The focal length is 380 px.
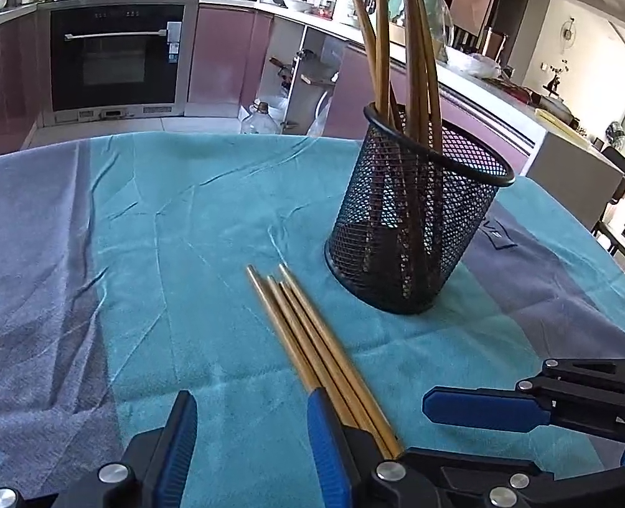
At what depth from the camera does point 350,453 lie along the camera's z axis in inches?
3.29

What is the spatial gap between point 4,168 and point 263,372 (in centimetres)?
23.7

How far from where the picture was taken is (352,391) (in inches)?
6.23

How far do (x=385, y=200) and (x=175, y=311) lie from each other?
11.3cm

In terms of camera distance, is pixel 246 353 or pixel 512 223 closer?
pixel 246 353

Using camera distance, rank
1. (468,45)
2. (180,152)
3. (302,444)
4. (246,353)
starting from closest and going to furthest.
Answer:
(302,444) → (246,353) → (180,152) → (468,45)

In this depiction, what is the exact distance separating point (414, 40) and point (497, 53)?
1264 millimetres

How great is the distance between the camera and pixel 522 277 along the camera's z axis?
0.286 meters

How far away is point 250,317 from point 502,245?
0.249 m

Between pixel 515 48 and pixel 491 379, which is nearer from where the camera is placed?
pixel 491 379

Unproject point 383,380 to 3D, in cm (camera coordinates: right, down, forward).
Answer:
(3.5, 5.8, 17.2)

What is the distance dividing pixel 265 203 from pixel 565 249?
346mm

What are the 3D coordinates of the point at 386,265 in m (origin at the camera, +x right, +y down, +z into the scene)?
(0.039, 0.005, 0.195)

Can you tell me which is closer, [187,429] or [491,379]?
[187,429]

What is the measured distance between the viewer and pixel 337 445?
0.087m

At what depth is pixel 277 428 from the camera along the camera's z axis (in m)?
0.137

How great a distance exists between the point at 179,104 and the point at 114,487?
95.64 inches

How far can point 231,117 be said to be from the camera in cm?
231.0

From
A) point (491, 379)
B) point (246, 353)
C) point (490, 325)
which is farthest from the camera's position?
point (490, 325)

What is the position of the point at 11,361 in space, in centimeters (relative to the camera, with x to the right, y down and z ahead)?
(-12.4, 4.2, 11.8)

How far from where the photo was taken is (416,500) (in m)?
0.065

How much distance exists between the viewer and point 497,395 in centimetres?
13.7

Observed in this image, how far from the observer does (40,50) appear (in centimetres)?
150.4
